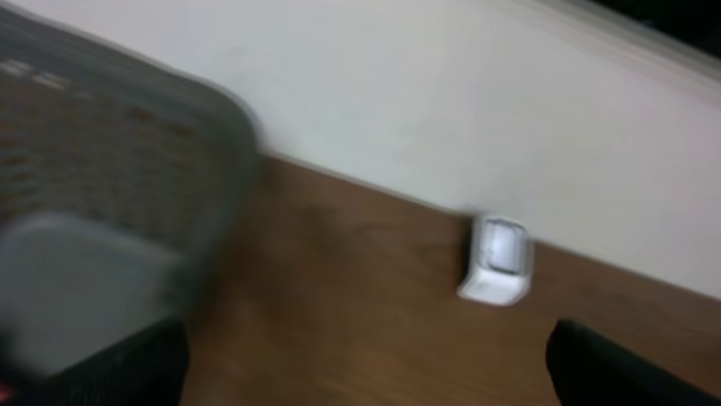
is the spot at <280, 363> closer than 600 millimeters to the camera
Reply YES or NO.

YES.

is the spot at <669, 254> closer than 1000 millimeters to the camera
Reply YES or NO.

YES.

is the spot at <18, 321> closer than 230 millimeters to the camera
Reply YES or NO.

NO.

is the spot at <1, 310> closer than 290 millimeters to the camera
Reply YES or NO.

NO.

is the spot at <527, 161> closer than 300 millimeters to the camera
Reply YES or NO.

NO.

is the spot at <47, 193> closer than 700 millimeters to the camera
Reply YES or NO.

YES.

